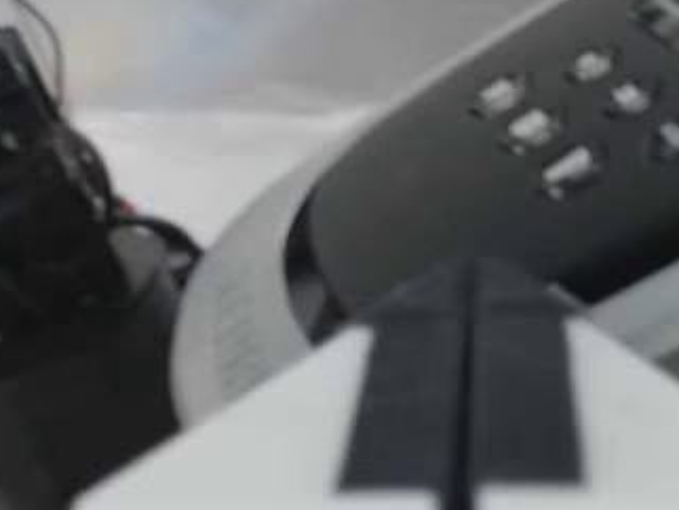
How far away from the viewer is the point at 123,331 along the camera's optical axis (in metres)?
0.622

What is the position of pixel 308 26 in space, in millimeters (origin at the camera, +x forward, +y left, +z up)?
(992, 22, 167)

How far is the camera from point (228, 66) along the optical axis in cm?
104.2

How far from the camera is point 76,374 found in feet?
2.022

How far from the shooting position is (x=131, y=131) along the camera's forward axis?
1.087 m

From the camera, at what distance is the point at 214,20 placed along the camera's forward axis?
1.029m

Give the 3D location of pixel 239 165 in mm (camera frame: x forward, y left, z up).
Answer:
(975, 71, 64)

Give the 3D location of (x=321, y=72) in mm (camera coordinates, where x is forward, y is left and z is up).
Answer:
(1005, 13, 135)

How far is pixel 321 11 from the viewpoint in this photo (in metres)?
0.982

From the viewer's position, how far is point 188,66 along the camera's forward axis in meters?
1.063

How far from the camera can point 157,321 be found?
2.094 ft

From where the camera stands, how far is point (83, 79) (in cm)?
113.9
